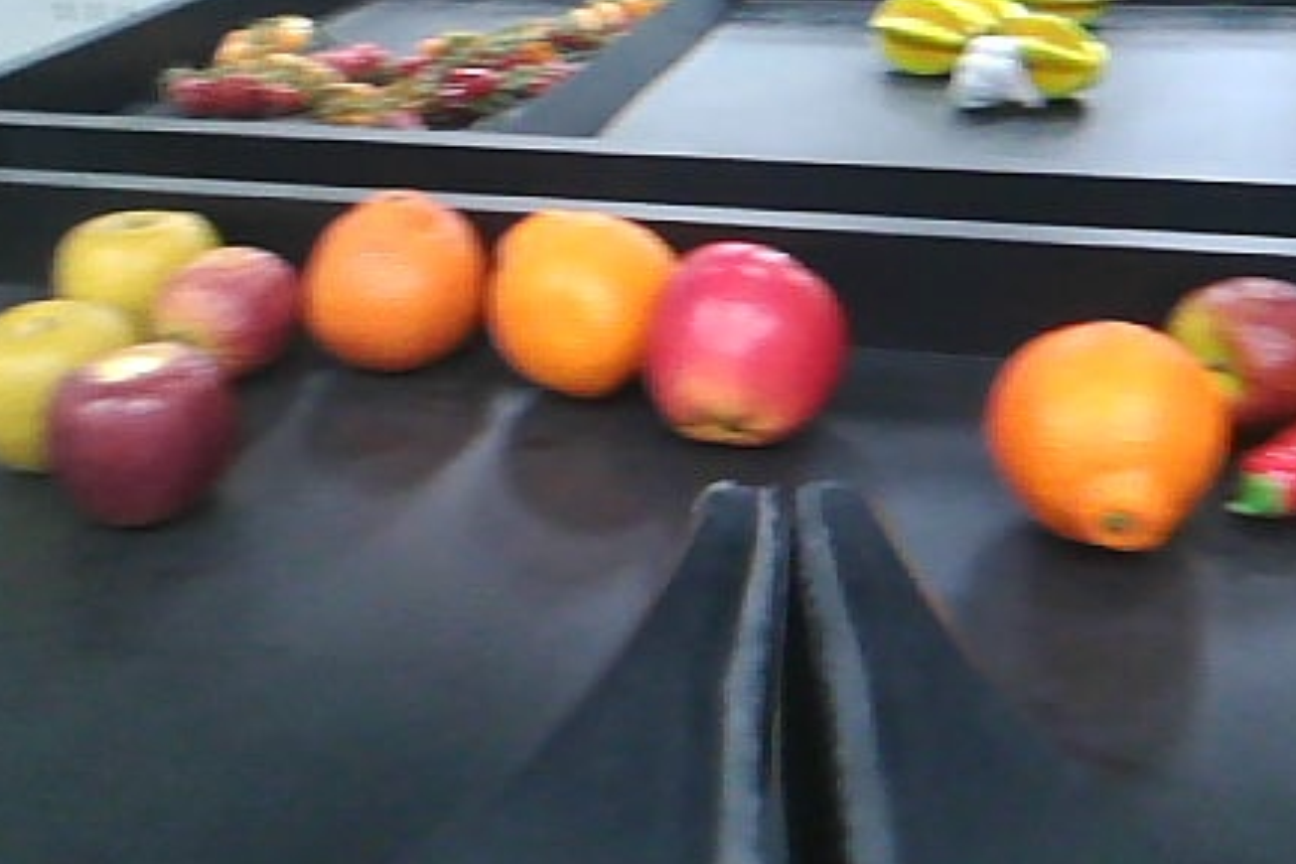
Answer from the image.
Question: Centring the freer red apple @ (x=1276, y=347) horizontally in the frame: does it need to travel right or left?
[1] left
[2] right
Answer: 1

Question: The dark red apple @ (x=746, y=350) narrower than 6 cm?
[1] No
[2] Yes
Answer: 1

Question: Given that the dark red apple @ (x=746, y=350) won't move, must the freer red apple @ (x=1276, y=347) go left or right to reach it?
[1] right
[2] left
Answer: 2

